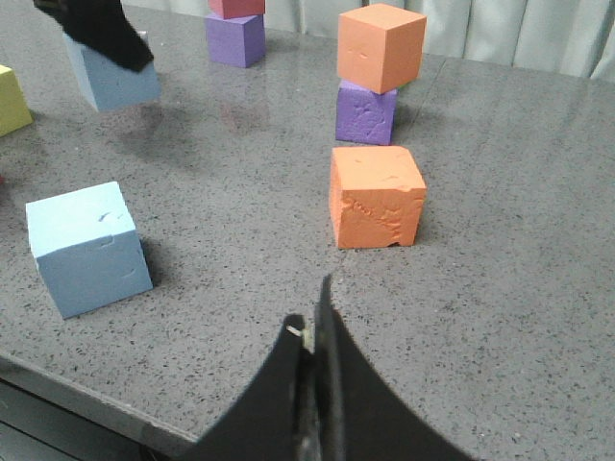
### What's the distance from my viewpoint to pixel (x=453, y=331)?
~32 cm

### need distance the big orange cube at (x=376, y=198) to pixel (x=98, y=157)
~29 cm

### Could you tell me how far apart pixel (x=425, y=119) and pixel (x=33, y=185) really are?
~42 cm

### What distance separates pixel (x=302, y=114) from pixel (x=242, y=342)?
~32 cm

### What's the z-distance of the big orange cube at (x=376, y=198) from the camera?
~35 cm

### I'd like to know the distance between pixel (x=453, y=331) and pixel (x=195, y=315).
~18 cm

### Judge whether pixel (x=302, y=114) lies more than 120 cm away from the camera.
No

